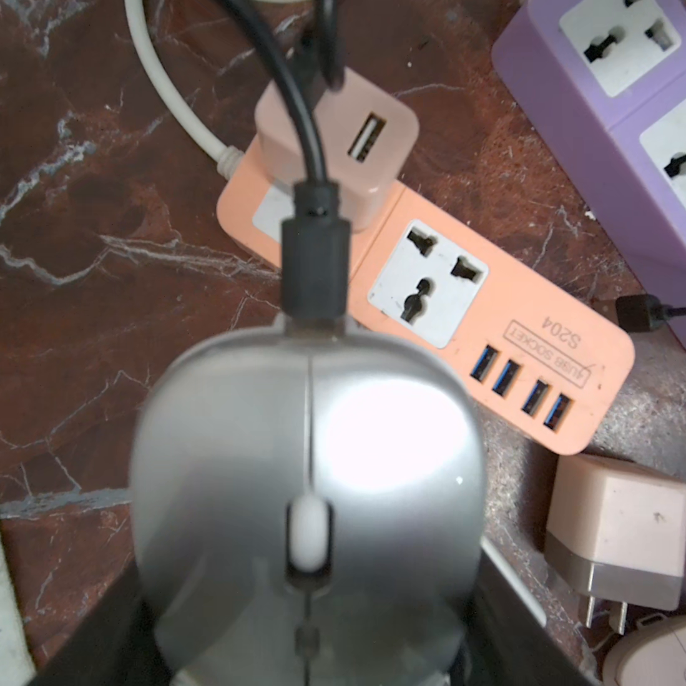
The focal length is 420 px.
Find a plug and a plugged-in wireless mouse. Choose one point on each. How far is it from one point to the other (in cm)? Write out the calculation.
Plug: pixel (619, 507), depth ≈ 15.7 cm
Plugged-in wireless mouse: pixel (307, 460), depth ≈ 5.8 cm
Gap in the image plane ≈ 12.6 cm
Depth gap = 15.7 − 5.8 = 9.9 cm
Straight-line distance = √(gap in the image plane² + depth gap²) = √(12.6² + 9.9²) = 16.0 cm
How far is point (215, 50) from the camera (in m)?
0.19
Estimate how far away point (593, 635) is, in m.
0.18
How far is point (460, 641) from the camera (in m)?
0.07
